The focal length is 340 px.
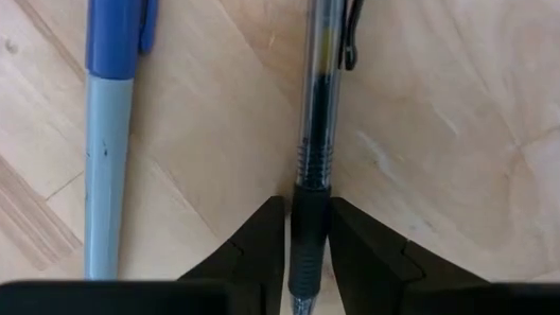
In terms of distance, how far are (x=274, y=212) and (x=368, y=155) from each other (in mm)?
29

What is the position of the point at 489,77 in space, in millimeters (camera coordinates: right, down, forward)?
(50, -19, 82)

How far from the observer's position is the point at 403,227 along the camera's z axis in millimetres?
99

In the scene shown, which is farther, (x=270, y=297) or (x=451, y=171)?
(x=451, y=171)

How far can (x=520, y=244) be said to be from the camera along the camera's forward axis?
9.7 cm

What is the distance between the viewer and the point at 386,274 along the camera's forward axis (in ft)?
0.211

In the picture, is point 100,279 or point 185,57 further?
point 100,279

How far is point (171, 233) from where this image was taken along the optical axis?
0.107 m

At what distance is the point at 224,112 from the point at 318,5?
0.117 ft

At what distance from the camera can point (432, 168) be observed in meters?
0.091

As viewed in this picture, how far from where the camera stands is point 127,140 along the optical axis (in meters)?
0.095

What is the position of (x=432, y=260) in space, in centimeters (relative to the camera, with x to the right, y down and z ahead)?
(2.9, 2.0, 6.5)

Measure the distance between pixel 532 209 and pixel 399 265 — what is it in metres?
0.056

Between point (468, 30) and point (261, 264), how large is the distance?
2.73 inches

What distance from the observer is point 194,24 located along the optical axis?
8.3 centimetres

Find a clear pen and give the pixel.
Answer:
[321, 106]

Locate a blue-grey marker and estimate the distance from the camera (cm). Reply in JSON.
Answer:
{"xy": [112, 98], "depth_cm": 8.4}

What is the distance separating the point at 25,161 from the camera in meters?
0.102
